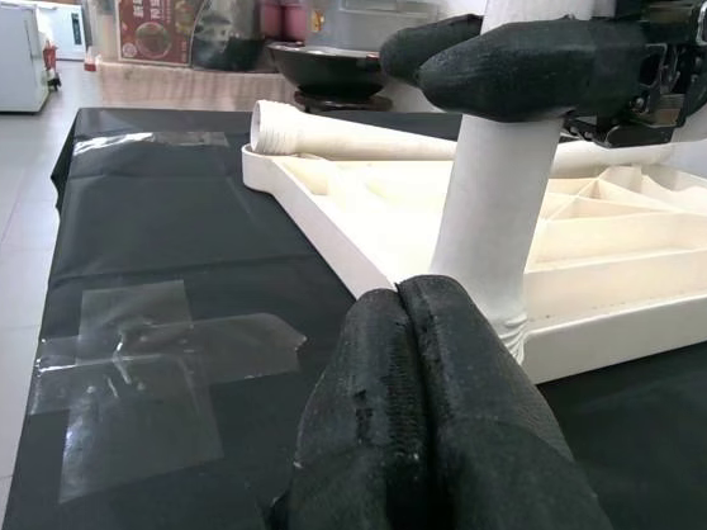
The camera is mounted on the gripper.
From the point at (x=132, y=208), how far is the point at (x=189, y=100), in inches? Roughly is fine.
38 inches
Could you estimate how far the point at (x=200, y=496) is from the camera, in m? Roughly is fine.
0.20 meters
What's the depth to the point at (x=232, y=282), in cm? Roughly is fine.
34 centimeters
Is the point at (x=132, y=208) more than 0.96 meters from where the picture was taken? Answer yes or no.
no
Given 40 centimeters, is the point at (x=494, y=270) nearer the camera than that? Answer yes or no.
yes
